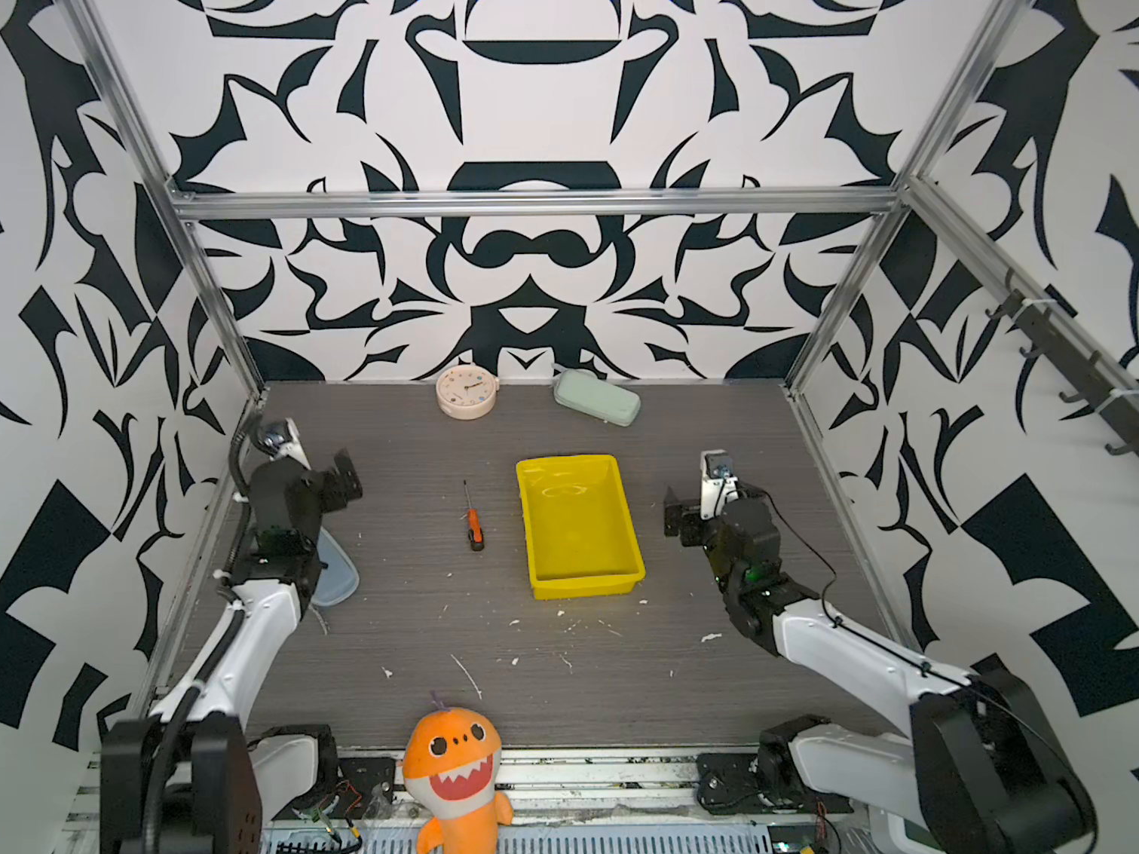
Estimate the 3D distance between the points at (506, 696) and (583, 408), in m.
0.582
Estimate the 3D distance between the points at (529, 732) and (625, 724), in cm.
13.6
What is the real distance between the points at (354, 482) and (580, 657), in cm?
43.0
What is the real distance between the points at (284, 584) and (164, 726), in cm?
17.2
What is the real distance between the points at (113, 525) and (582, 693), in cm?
73.1
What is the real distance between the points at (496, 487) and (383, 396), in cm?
33.4
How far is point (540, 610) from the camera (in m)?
0.915
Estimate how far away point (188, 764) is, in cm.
40.8
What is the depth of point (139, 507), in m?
0.900
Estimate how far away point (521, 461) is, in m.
1.013
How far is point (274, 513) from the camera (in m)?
0.636
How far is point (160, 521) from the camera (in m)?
0.955
